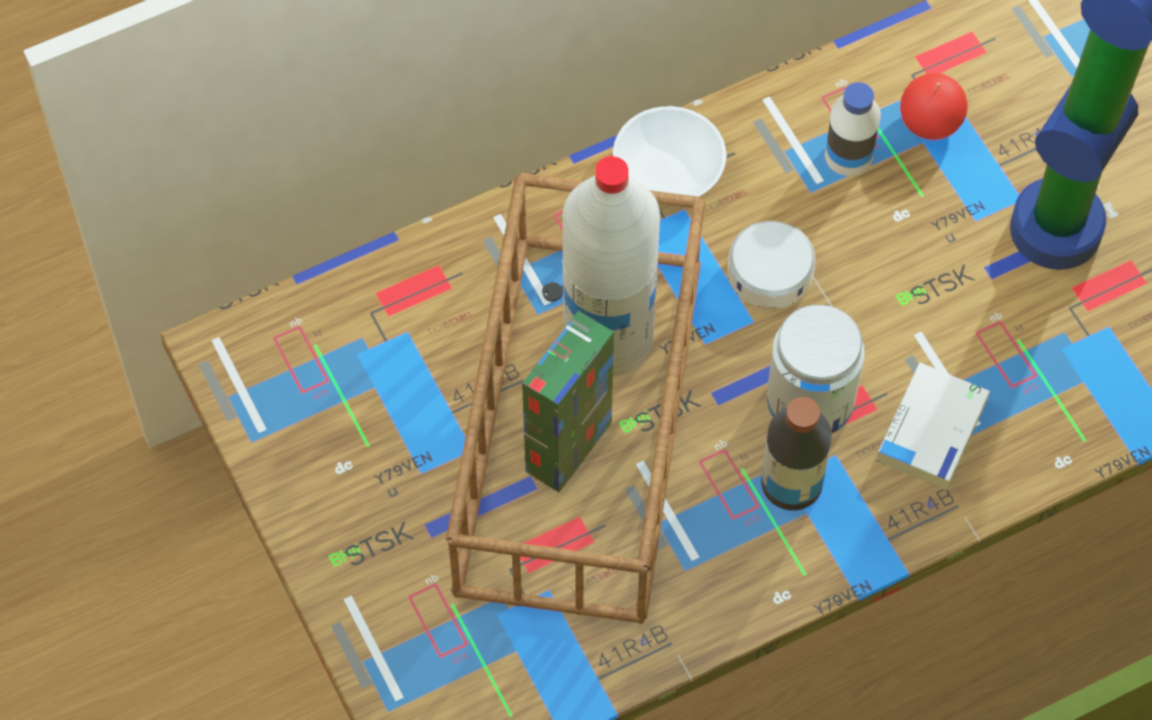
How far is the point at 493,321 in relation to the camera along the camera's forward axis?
2.592 m

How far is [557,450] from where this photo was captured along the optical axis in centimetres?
257.1

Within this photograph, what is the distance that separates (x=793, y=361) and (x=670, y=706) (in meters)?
0.814

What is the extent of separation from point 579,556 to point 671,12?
90.3cm

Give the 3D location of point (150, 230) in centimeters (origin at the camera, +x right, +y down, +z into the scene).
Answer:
(-46.2, -14.0, 303.1)

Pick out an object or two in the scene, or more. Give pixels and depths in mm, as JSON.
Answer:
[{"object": "bowl", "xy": [672, 150], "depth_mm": 2827}, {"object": "box", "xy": [568, 401], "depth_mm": 2512}]

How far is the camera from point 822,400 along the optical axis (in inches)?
102.55

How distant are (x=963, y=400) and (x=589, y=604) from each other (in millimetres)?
415

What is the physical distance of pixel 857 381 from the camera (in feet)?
8.583

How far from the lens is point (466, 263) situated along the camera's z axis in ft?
9.088

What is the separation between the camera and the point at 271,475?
2661mm

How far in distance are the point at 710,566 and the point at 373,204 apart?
2.581ft

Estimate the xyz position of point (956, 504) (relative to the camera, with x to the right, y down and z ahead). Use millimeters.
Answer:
(361, 137, 2647)

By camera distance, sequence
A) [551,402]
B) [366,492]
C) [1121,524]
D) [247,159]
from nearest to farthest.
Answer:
[551,402] < [366,492] < [247,159] < [1121,524]

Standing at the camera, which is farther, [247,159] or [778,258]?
[247,159]

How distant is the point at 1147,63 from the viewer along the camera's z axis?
2881mm

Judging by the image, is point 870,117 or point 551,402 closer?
point 551,402

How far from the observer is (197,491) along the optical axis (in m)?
3.408
